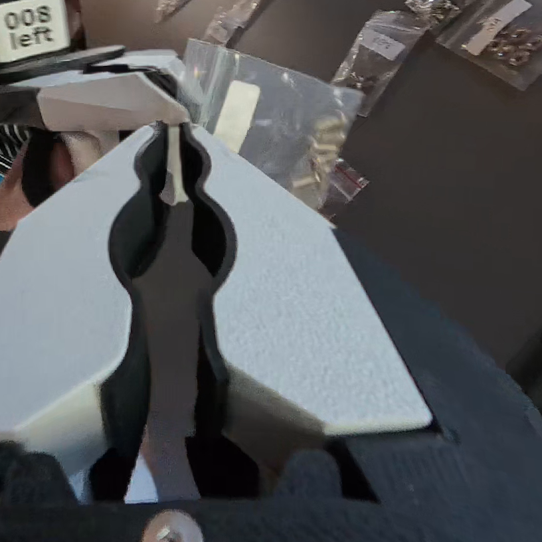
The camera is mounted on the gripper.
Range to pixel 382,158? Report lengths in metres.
0.269 m
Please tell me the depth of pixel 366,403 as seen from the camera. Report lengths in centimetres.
7.4 cm
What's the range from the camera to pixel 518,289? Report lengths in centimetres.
21.3 cm
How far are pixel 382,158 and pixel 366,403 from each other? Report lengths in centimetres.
21.3 cm
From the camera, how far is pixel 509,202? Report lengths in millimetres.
224 mm
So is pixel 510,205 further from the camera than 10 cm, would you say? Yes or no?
yes
